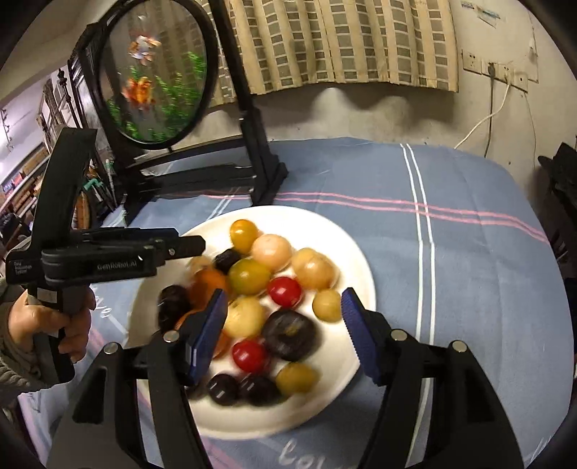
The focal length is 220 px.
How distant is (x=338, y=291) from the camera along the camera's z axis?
19.5 centimetres

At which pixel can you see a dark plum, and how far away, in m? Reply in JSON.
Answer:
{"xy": [290, 336], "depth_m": 0.158}

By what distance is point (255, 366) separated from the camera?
0.145 m

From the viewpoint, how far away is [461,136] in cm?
61.4

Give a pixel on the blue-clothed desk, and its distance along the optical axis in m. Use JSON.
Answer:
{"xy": [469, 253], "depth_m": 0.176}

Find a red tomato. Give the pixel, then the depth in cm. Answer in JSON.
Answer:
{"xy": [251, 355], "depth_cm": 14.9}

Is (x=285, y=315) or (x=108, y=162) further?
(x=108, y=162)

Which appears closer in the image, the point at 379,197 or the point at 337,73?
the point at 379,197

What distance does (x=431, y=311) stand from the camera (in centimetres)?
15.5

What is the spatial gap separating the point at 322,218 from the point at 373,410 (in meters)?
0.195

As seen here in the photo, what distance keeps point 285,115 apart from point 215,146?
70.0 cm

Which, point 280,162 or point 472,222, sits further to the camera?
point 280,162

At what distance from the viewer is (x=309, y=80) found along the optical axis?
0.680 meters

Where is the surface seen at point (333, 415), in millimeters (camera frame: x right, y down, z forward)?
(36, 134, 123)

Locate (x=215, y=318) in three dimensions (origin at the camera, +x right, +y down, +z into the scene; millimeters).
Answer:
(-33, 39, 95)

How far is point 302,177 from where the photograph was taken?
35.5 centimetres

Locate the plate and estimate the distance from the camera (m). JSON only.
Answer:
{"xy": [353, 253], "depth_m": 0.199}

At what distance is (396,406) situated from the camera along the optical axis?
0.042m

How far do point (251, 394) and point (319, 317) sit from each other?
0.084 metres

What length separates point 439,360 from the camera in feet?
0.197

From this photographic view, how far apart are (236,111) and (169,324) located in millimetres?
1025
